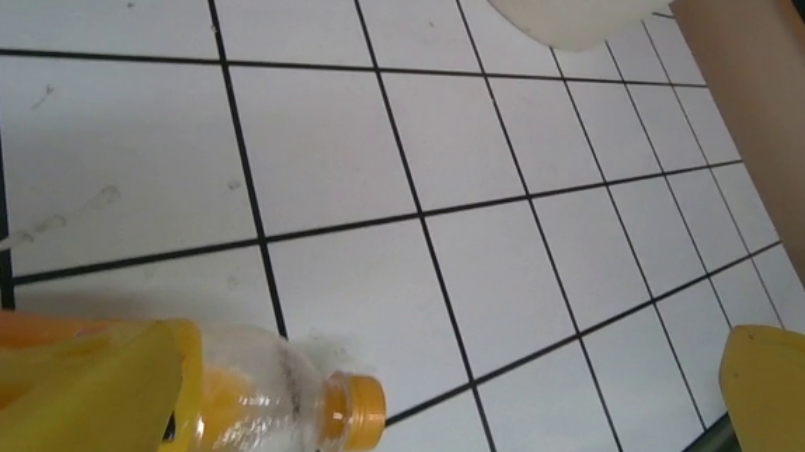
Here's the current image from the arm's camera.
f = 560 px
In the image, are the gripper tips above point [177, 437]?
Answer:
Yes.
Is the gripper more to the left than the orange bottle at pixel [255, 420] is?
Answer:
no
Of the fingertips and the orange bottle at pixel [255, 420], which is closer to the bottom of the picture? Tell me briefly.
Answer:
The orange bottle at pixel [255, 420] is closer to the bottom edge than the fingertips.
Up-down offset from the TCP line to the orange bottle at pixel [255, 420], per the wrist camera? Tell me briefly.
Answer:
A correction of 0.091 m down.
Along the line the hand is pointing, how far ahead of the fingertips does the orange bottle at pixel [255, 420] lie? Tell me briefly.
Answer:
0.055 m more.
